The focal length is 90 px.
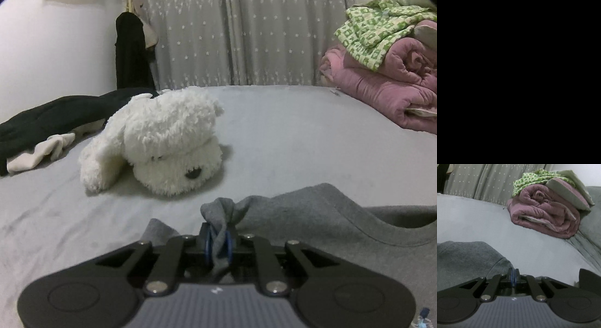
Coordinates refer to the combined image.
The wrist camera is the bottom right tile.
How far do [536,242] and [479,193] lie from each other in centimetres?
183.9

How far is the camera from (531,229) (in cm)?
52.6

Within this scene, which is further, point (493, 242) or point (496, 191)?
point (496, 191)

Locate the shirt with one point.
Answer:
[453,263]

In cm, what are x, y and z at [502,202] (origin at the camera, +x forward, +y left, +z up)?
(181.9, 33.4, 93.9)

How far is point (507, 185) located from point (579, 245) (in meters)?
1.798

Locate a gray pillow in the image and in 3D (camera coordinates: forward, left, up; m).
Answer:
[567,193], at (0.459, -0.309, 0.332)

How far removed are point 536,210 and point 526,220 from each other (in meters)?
0.084

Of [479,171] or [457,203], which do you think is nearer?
[457,203]

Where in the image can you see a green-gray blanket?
(598,217)

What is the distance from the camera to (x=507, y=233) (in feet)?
1.150

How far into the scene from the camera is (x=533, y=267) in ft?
0.749

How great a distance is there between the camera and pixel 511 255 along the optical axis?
0.236 m

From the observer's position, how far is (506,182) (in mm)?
1611

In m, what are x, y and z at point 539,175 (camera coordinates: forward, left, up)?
(0.569, -0.171, 0.556)

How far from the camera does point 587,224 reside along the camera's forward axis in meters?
0.517

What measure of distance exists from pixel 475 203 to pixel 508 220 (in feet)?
1.467

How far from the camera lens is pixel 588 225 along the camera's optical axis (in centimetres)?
50.4

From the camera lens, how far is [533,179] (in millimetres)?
506

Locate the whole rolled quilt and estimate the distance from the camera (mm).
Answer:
[544, 214], 520 mm

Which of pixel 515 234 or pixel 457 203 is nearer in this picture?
pixel 515 234
